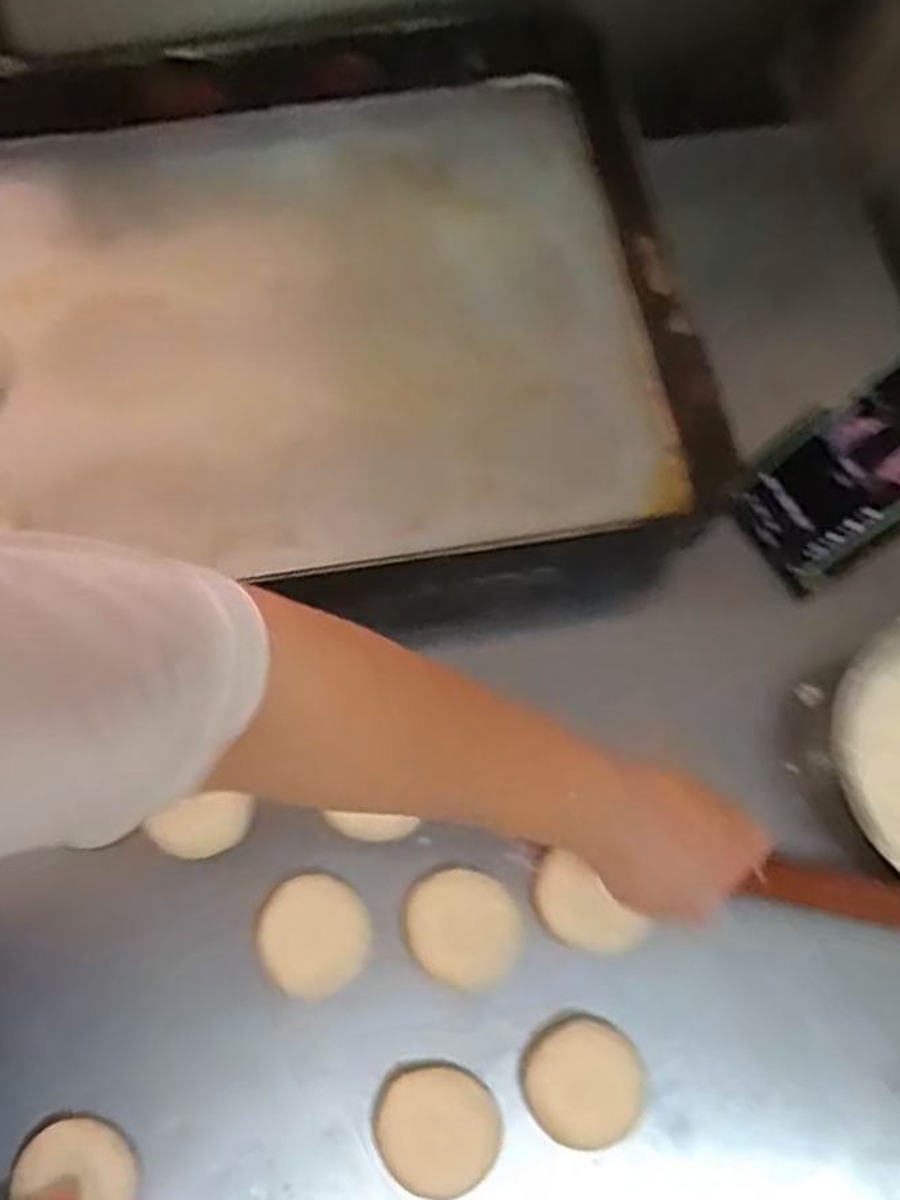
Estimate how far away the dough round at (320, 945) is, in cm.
53.7
